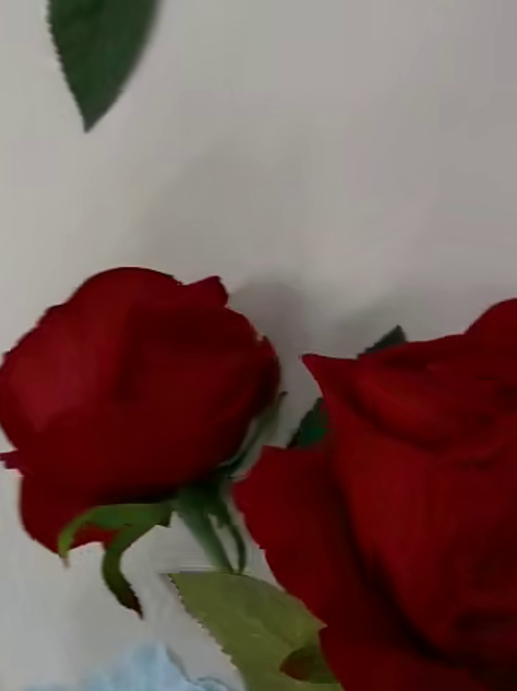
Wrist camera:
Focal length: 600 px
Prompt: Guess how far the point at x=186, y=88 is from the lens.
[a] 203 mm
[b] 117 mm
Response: a

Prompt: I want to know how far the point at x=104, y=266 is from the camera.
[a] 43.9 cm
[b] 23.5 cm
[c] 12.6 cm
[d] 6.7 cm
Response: b

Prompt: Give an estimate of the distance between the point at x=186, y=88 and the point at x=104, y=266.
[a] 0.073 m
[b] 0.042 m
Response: a

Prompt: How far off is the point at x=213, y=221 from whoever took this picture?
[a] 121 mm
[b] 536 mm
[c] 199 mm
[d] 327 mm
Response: c

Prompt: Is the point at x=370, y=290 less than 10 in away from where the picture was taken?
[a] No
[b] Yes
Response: b

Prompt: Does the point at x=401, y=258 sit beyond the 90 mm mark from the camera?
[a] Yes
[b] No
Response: a

